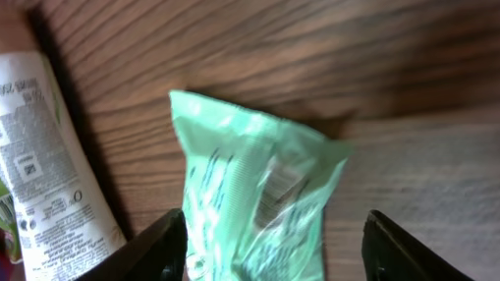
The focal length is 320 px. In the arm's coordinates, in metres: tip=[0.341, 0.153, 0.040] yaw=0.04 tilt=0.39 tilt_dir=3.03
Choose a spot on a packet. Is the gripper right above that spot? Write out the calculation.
Packet: pixel (266, 165)
Where the gripper would land: (303, 175)
Error right in the picture ≈ -0.014 m
Error up in the picture ≈ 0.002 m
Picture right, in the arm's axes = (cos(yaw), sin(yaw)) = (cos(0.04), sin(0.04)) = (0.999, 0.040)
Picture up, in the arm's axes = (-sin(yaw), cos(yaw)) = (-0.040, 0.999)
Move = error right × picture right + error up × picture up = -0.014 × (0.999, 0.040) + 0.002 × (-0.040, 0.999) = (-0.014, 0.001) m
Goal = tip + move = (0.341, 0.153) + (-0.014, 0.001) = (0.327, 0.154) m
Length of the move = √((-0.014)² + 0.001²) = 0.014 m
Lined up (within 0.02 m)? 0.014 < 0.02, so yes
